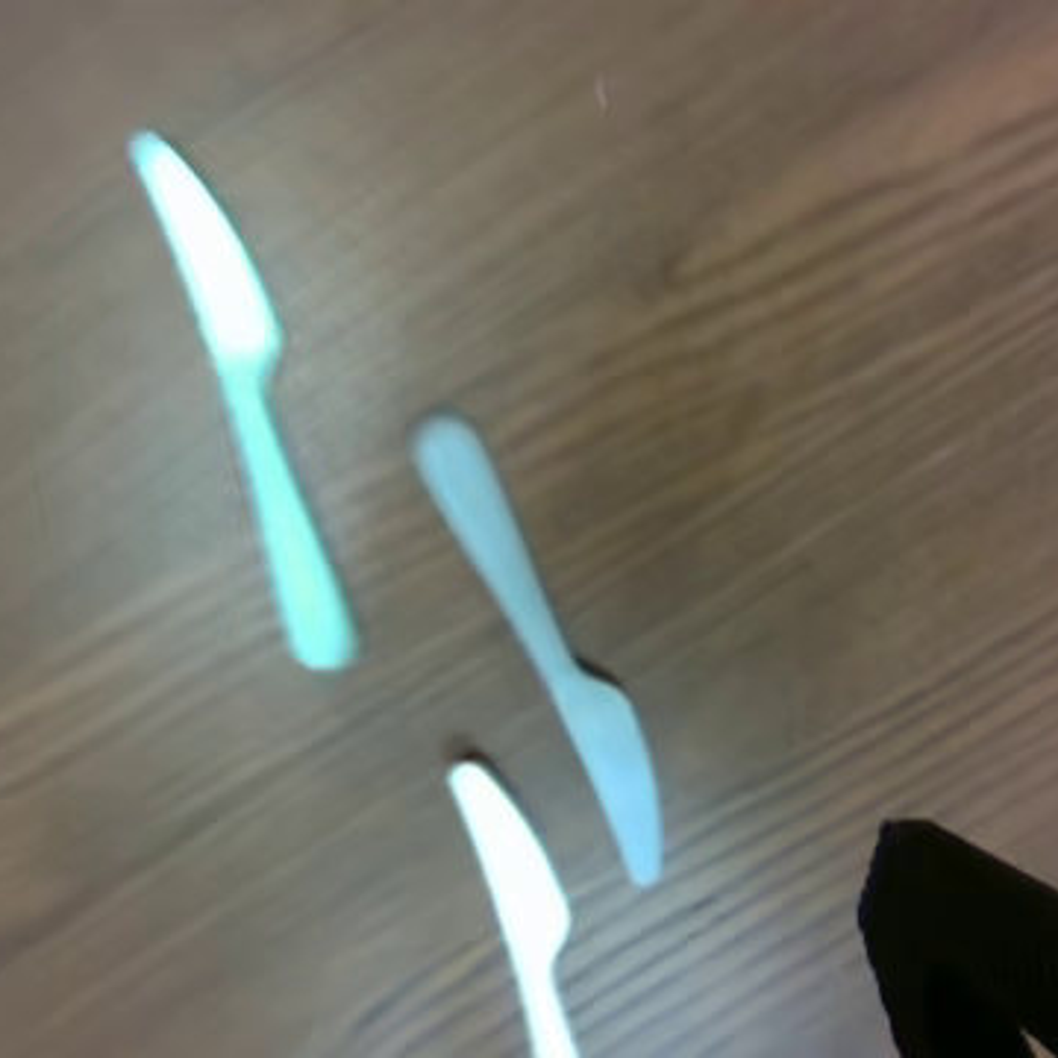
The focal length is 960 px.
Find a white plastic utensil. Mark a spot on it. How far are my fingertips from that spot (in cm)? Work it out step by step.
Where the fingertips would meet: pixel (395, 875), depth ~ 9.5 cm
White plastic utensil: pixel (233, 307), depth ~ 30.2 cm
Forward = object depth - fingertip depth = 30.2 - 9.5 = 20.7 cm
Right of the fingertips ~ -5.2 cm
Down from the fingertips ~ -10.4 cm
Total distance = sqrt(forward**2 + right**2 + down**2) = sqrt(20.7**2 + (-5.2)**2 + (-10.4)**2) = 23.7 cm
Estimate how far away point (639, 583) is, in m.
0.31
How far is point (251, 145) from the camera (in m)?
0.29
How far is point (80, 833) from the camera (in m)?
0.33
